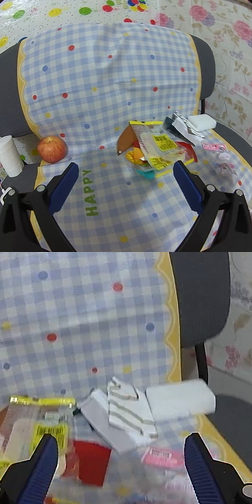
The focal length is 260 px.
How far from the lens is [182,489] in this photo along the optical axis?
27.3 cm

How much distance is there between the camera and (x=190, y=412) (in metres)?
0.394

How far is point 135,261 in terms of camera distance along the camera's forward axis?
38.6 centimetres

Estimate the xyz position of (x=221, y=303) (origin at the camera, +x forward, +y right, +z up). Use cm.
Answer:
(42.7, 17.0, 13.2)

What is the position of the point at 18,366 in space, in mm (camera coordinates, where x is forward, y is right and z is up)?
(394, -173, 18)

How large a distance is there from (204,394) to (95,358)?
18.7 centimetres

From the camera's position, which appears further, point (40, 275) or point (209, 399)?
point (209, 399)

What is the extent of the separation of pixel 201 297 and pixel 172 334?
0.082 m

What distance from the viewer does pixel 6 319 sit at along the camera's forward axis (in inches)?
14.14

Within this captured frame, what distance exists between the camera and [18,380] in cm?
40.3

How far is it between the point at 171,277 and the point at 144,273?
0.153 ft

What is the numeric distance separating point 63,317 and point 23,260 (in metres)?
0.112

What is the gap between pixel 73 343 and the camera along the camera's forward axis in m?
0.403

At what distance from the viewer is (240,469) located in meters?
0.285

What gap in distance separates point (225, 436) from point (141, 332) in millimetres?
211

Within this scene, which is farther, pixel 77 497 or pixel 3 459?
pixel 3 459

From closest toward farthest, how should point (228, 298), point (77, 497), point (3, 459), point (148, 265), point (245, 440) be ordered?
1. point (77, 497)
2. point (3, 459)
3. point (245, 440)
4. point (148, 265)
5. point (228, 298)

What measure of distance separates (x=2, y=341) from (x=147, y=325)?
234 millimetres

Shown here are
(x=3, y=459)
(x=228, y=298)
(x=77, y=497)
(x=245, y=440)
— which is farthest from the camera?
(x=228, y=298)

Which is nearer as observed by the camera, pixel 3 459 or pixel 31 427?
pixel 3 459

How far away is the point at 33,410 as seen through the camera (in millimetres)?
389

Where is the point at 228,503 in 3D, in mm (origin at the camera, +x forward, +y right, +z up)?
(67, 31, -38)

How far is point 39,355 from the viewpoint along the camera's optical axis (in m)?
0.397
